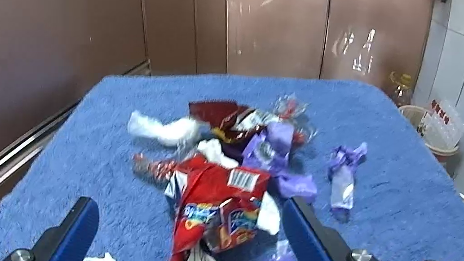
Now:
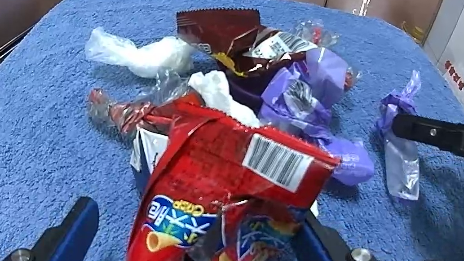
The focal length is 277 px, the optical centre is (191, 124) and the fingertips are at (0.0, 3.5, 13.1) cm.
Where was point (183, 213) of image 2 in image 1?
[202, 208]
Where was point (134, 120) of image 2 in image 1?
[165, 171]
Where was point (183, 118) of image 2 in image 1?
[195, 168]
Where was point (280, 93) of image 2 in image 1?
[252, 150]
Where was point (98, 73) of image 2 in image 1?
[136, 142]
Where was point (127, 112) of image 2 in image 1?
[160, 167]
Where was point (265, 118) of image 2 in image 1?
[245, 165]
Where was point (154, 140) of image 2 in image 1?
[182, 177]
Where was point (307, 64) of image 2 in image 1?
[268, 131]
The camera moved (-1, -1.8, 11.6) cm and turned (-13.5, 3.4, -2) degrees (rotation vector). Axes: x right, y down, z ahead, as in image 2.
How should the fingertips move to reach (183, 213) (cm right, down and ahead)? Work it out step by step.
In image 1: (202, 208)
Lens distortion: small
Corrected for the turn = (202, 208) rotated by (13.5, -3.4, 2) degrees = (184, 140)
Shift in y = 140 - 213 = -73 px
Pixels from centre = 140 - 124 = 16 px
Depth = (focal length * move down - pixels from centre * move ahead) / shift = (277 * (-1.8) - 16 * 11.6) / (-73) = (-498.6 - 185.6) / (-73) = -684.2 / (-73) = 9.4 cm
Right of the camera = (x - centre x) * depth / focal length = (183 - 191) * 9.4 / 277 = -0.3 cm
Down from the camera = (y - centre y) * depth / focal length = (213 - 124) * 9.4 / 277 = 3.0 cm
Offset = (right, down, depth) - fingertips = (-0.3, 3.0, 9.4) - (0.0, 3.5, 13.1) = (-0.3, -0.5, -3.7) cm
If I closed now, would that point be between the fingertips? maybe
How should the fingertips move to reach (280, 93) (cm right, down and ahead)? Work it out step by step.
In image 1: (252, 150)
Lens distortion: small
Corrected for the turn = (252, 150) rotated by (13.5, -3.4, 2) degrees = (235, 86)
Shift in x = 235 - 280 = -45 px
Pixels from centre = 235 - 191 = 44 px
Depth = (focal length * move right - pixels from centre * move ahead) / shift = (277 * (-1) - 44 * 11.6) / (-45) = (-277 - 510.4) / (-45) = -787.4 / (-45) = 17.5 cm
Right of the camera ≈ 5.9 cm
Down from the camera ≈ -2.0 cm
Offset = (right, down, depth) - fingertips = (5.9, -2.0, 17.5) - (0.0, 3.5, 13.1) = (5.9, -5.5, 4.4) cm
If I closed now, would that point be between the fingertips? no
